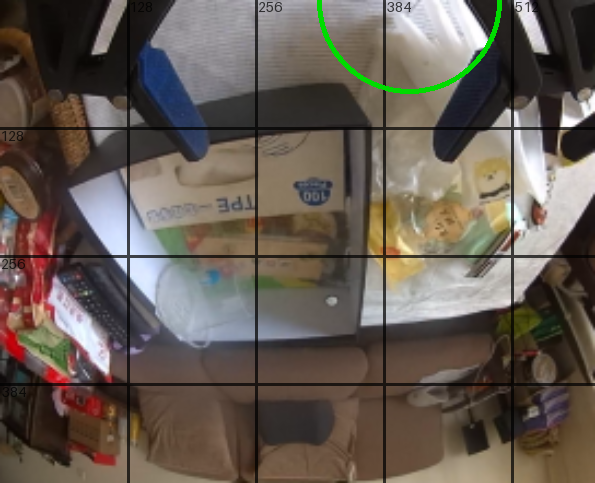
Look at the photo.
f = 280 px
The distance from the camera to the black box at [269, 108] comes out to 193 millimetres.
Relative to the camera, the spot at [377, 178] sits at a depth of 270 millimetres.
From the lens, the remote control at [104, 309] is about 315 millimetres away.
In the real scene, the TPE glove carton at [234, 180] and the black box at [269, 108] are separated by 115 millimetres, point to point.
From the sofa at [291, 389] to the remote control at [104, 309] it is 890 millimetres.
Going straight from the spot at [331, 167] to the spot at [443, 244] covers 191 millimetres.
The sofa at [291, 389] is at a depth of 1006 millimetres.
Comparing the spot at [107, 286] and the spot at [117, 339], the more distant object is the spot at [117, 339].
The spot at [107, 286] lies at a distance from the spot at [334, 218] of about 320 millimetres.
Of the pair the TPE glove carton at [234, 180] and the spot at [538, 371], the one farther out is the spot at [538, 371].
